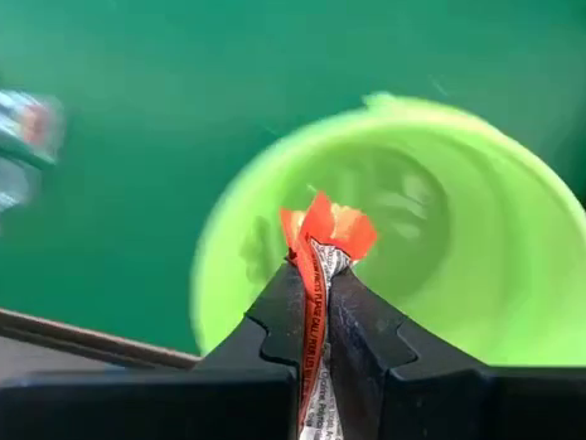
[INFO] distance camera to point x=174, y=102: 9.7 in
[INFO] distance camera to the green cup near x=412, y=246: 9.8 in
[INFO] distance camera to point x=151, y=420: 1.4 in
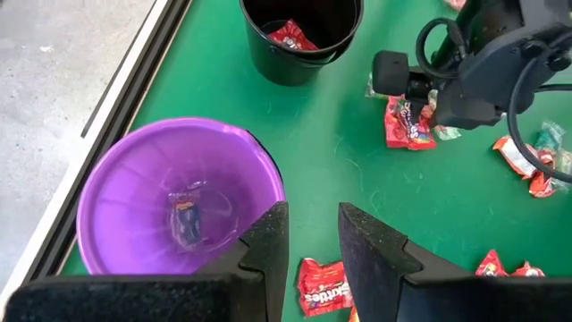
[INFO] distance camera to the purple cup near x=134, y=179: 11.0 in
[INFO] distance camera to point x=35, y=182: 43.1 in
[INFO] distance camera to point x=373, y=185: 16.3 in
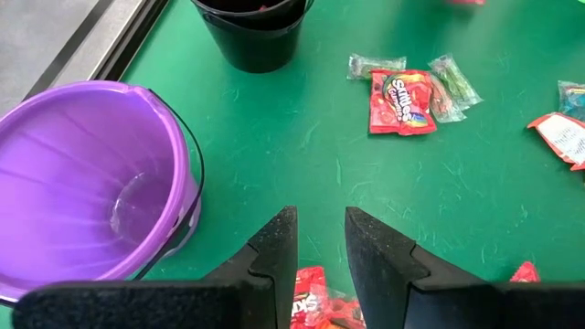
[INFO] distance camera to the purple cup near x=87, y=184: 12.1 in
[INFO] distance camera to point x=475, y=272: 12.2 in
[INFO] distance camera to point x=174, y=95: 15.4 in
